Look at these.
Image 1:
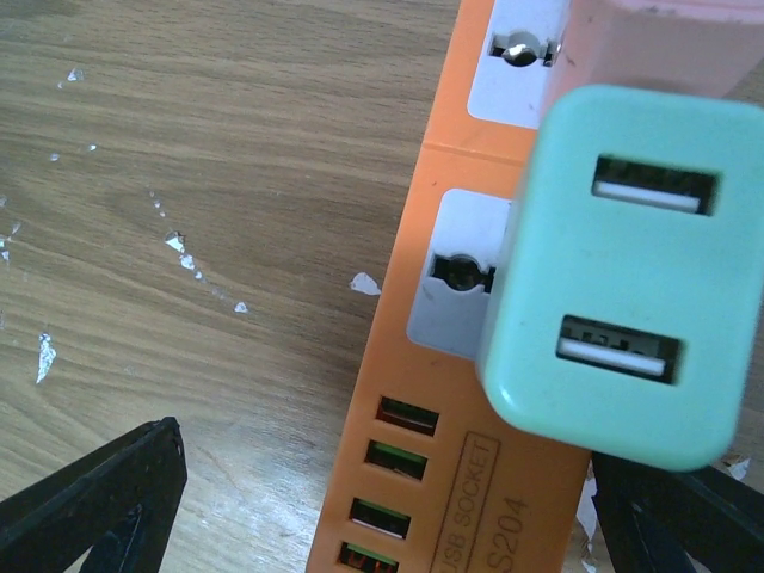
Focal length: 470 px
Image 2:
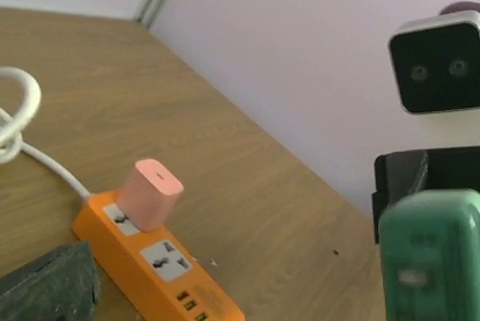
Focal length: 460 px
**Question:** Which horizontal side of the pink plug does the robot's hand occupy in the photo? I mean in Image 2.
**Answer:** right

